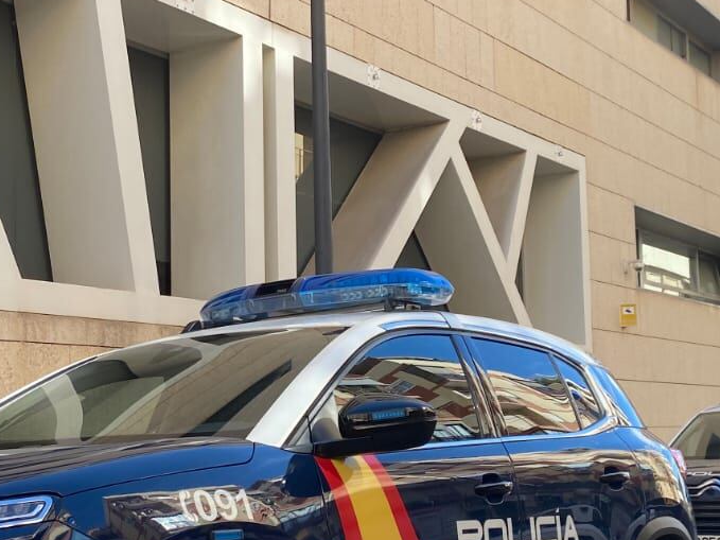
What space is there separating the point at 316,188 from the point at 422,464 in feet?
18.5

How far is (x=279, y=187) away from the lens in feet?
43.9

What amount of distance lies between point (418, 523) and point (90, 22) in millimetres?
8022

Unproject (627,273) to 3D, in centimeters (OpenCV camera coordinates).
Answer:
(443, 6, 2176)

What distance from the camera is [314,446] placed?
4.03m

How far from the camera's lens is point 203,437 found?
3943 mm

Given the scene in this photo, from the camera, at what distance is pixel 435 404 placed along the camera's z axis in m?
4.78

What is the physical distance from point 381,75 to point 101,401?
11.1 meters

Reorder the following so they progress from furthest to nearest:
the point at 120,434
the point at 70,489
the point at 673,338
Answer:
the point at 673,338 → the point at 120,434 → the point at 70,489

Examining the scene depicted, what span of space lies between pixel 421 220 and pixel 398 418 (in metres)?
13.7

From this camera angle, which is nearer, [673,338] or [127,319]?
[127,319]

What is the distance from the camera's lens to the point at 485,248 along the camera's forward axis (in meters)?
17.4

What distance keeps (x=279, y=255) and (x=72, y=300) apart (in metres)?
3.10

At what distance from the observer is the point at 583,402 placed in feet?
19.0

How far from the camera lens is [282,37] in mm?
13687

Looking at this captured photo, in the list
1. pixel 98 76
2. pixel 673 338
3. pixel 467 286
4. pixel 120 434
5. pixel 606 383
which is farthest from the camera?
pixel 673 338

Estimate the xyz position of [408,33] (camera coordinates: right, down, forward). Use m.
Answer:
(0.59, -2.85, 15.95)

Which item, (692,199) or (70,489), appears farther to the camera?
(692,199)

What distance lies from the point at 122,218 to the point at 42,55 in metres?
1.64

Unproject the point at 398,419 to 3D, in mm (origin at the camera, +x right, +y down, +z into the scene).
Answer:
(117, 458, 3990)

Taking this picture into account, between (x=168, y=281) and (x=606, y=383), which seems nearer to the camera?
(x=606, y=383)

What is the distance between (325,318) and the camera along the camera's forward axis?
493cm

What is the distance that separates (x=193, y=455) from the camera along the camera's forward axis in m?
3.67
